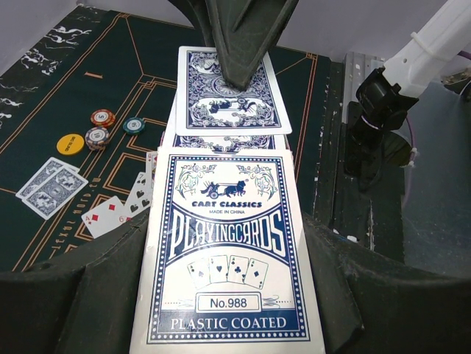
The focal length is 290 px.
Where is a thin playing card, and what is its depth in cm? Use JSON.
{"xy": [101, 219], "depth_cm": 46.0}
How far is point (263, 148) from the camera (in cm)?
14.7
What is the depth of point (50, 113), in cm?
56.9
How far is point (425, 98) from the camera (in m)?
0.681
